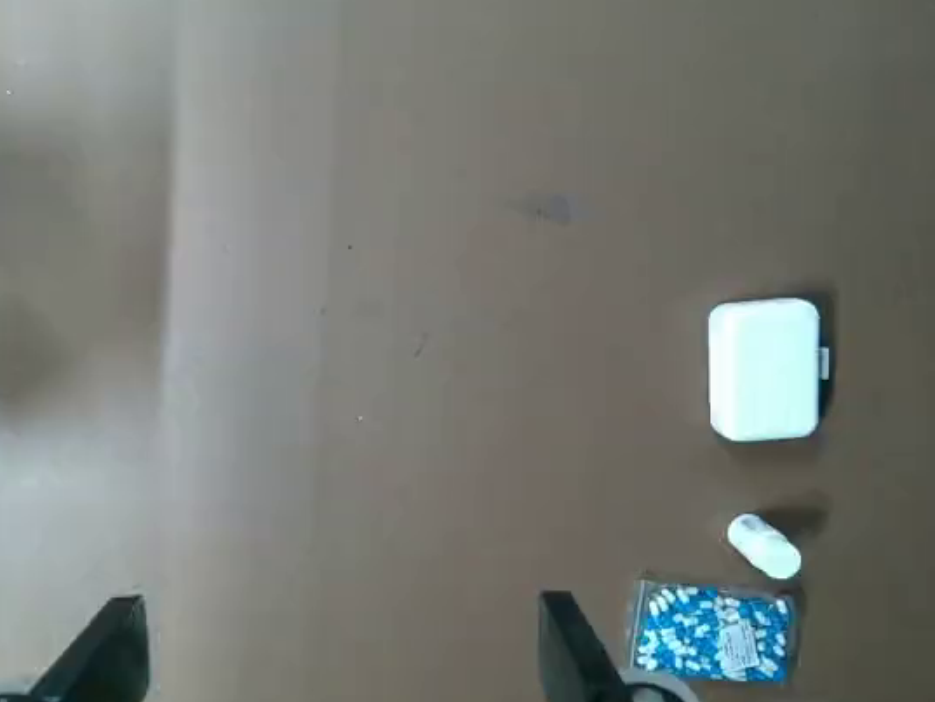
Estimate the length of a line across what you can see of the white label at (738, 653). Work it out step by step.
Real size ≈ 4.2 cm
Edges: (732, 624), (742, 670)
Apparent size = √((742 - 732)² + (670 - 624)²) = 47 px
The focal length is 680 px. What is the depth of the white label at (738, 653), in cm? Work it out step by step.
Depth = focal length × real size / apparent size = 680 × 4.2 / 47 = 60.8 cm
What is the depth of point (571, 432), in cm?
56.1
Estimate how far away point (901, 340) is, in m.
0.539
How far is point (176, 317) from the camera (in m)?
0.558
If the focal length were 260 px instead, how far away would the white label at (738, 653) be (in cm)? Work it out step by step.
Depth = focal length × real size / apparent size = 260 × 4.2 / 47 = 23.2 cm
